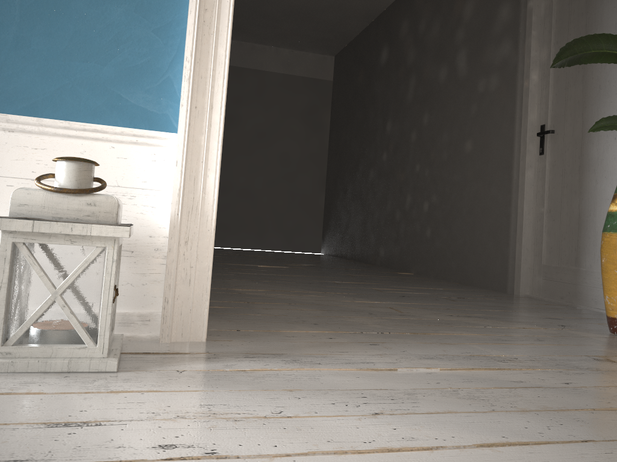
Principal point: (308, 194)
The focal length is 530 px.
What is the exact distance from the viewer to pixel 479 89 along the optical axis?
13.9 feet

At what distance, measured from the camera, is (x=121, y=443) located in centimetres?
80

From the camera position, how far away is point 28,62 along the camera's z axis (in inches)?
57.9

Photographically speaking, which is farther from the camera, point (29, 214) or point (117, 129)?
point (117, 129)

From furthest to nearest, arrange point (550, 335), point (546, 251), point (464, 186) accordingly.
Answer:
point (464, 186)
point (546, 251)
point (550, 335)

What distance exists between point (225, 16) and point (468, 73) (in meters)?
3.25

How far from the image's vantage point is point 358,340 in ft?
5.65

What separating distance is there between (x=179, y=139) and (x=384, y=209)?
14.6 ft

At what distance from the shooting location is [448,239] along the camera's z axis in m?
4.48

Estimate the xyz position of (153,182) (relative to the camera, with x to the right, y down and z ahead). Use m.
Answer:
(-0.45, -0.04, 1.55)

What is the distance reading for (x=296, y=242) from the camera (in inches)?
309

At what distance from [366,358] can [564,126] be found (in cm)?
266

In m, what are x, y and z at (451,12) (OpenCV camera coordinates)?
(1.28, -1.63, 4.76)

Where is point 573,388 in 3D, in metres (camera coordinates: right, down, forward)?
(0.65, 0.48, 1.31)

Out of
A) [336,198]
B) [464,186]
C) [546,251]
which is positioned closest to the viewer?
[546,251]

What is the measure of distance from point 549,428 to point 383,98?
534cm

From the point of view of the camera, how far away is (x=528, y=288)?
3.63 meters

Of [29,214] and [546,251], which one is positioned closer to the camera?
[29,214]

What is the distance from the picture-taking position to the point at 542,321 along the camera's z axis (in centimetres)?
245

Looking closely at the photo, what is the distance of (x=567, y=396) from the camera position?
124cm

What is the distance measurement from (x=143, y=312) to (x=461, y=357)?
36.7 inches

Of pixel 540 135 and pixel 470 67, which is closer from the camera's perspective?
pixel 540 135

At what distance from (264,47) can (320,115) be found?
1.28 meters
